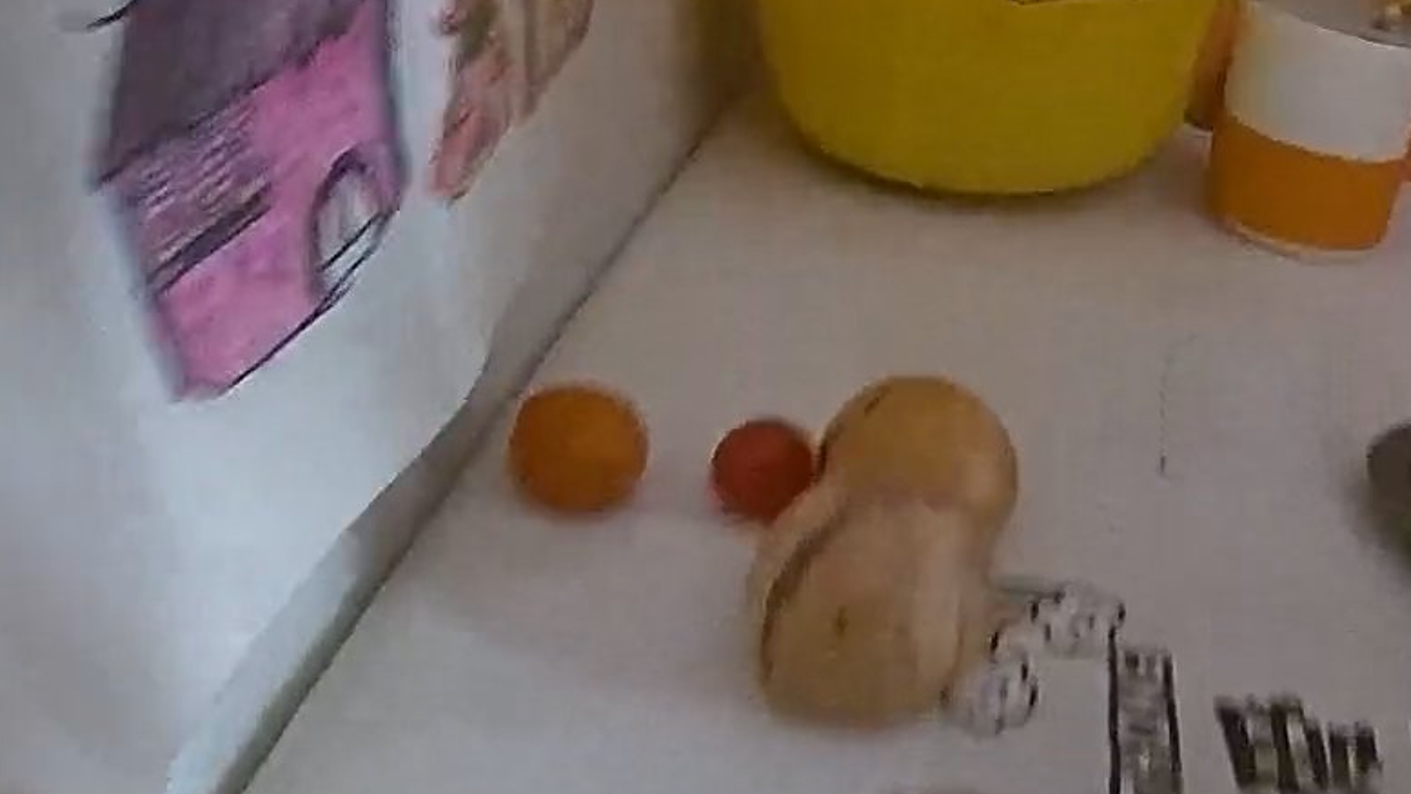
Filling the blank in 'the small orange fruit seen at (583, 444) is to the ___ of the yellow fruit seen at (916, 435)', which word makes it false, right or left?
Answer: right
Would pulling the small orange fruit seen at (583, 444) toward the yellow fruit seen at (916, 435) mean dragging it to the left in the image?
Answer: no
